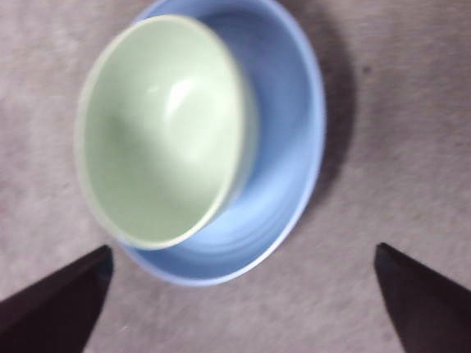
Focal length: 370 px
From the jaws, how far left or right is the green bowl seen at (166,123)?
Options: right: 6.0 centimeters | left: 6.0 centimeters
Answer:
left: 6.0 centimeters
The distance from the gripper fingertips to the blue plate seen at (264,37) is what?
Options: 16.5 centimeters | 26.2 centimeters
Answer:
16.5 centimeters
find the forward offset of the green bowl from the fingertips along the gripper's axis
Options: 17.5 centimeters | 38.4 centimeters | 84.2 centimeters | 184.6 centimeters
Answer:
17.5 centimeters
